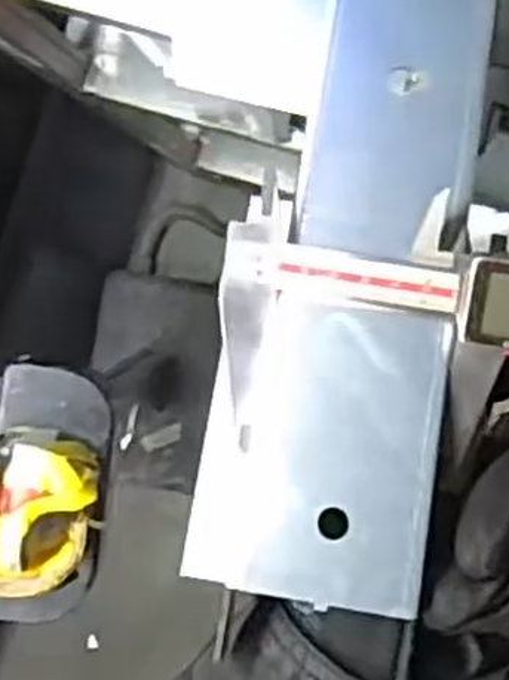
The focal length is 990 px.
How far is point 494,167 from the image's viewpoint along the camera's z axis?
745mm

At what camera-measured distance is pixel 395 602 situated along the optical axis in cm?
31.0

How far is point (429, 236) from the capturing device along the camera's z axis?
1.045 feet

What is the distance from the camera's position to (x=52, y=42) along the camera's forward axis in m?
0.791

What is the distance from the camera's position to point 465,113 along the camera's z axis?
1.101 ft

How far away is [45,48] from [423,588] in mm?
611

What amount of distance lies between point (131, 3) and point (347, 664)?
11.82 inches

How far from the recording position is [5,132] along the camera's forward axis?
114.1cm

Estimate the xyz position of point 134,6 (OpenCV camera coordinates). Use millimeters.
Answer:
(-55, -154, 451)

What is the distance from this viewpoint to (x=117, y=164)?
1231 millimetres

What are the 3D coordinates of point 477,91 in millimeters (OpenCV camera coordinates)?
(78, -87, 338)

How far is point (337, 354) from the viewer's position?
1.090 ft

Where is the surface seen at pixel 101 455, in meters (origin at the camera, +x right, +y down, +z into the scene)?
(-0.094, 0.070, 0.627)

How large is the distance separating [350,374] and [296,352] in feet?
0.067

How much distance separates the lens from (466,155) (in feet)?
1.082
